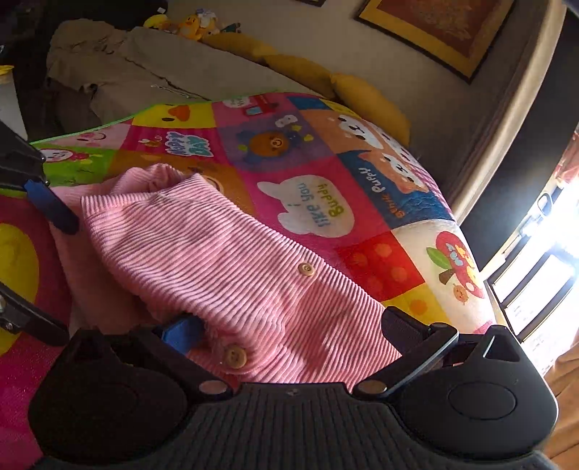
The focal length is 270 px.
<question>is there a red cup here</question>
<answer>No.</answer>
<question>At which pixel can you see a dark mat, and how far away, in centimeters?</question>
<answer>Not in frame.</answer>
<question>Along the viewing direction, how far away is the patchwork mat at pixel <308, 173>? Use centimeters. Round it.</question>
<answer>47</answer>
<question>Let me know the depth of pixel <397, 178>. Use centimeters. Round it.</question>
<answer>47</answer>
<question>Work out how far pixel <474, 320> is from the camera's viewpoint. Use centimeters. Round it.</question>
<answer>30</answer>
